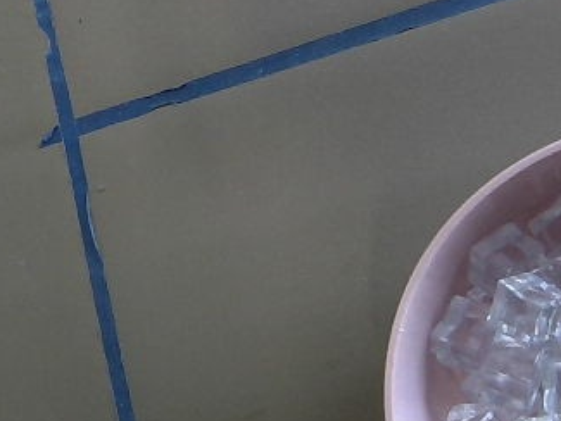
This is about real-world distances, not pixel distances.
Q: How far does the spot at (183, 302) sit from the spot at (294, 123)?
A: 11.0 centimeters
Q: Is the spot at (42, 394) in front of the spot at (560, 378), as seen from the camera?
A: no
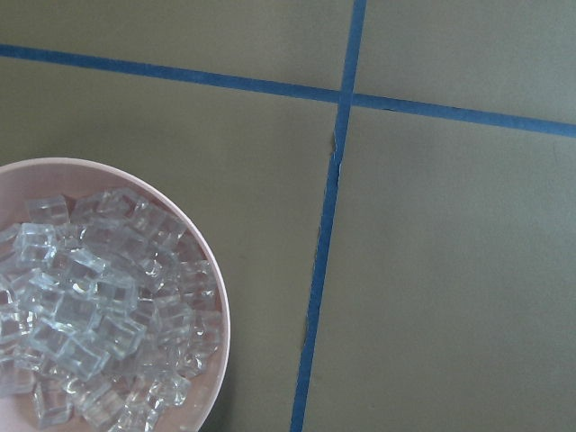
Q: How far does the spot at (264, 287) sit from the spot at (319, 37)?
A: 20.7 centimeters
Q: Is the spot at (353, 76) in front of the spot at (202, 298), as seen from the camera?
A: no
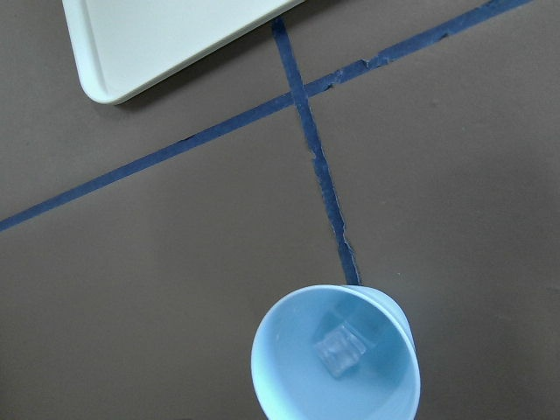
Q: How far does the spot at (435, 395) sit from the spot at (510, 270)?
A: 8.6 centimeters
Q: Is the spot at (10, 287) in front of the spot at (157, 36), as seen from the camera?
A: no
